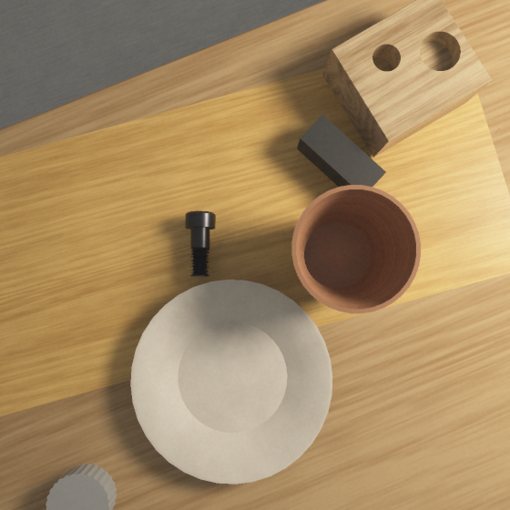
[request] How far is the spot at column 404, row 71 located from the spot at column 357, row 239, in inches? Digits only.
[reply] 5.3
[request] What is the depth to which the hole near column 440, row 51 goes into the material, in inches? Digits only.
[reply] 0.6
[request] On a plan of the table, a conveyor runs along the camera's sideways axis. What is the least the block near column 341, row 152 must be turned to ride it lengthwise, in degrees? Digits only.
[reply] 43
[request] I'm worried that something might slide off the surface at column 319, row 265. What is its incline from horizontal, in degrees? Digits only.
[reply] 0
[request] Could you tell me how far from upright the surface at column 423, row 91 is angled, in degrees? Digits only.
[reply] 90
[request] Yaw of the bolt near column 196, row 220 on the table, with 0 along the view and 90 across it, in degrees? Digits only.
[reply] 1
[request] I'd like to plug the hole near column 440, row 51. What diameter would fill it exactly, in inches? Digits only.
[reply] 1.2
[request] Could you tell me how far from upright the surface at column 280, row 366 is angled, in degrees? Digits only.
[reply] 89
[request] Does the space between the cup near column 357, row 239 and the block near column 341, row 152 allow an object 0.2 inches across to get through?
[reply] Yes.
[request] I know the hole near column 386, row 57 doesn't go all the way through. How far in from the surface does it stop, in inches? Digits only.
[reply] 0.9
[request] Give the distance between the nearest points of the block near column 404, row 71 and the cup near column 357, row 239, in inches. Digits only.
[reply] 2.0
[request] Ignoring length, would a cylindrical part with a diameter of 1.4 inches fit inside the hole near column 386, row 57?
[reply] No.
